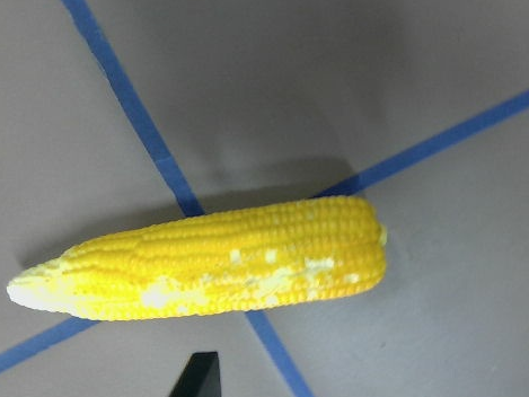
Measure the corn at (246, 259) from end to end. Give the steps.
True size ≈ 18.9 cm
Endpoints: (9, 293), (385, 240)
Size in the image = √((385 - 9)² + (293 - 240)²) = 380 px
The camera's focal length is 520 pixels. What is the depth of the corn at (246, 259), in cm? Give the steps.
Depth = focal length · true size / size in the image = 520 · 18.9 / 380 = 25.9 cm
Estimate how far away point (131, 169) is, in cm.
27.4
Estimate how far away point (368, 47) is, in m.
0.278
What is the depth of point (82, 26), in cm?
25.8
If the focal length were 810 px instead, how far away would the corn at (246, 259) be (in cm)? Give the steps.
Depth = focal length · true size / size in the image = 810 · 18.9 / 380 = 40.3 cm
